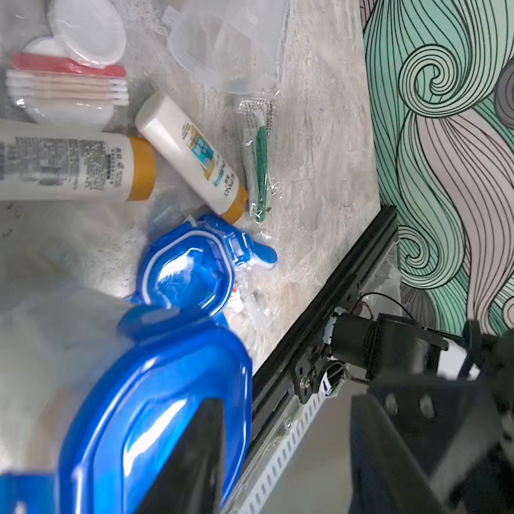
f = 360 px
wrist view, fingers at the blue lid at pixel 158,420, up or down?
Down.

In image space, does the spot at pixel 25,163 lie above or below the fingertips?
Above.

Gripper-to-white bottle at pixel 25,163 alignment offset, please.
137mm to the left / 21mm up.

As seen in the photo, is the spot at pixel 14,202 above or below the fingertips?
Above.

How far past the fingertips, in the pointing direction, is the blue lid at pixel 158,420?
19mm.

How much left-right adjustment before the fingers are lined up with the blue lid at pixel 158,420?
45mm to the left.

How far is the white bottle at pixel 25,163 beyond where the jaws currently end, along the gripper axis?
116mm.

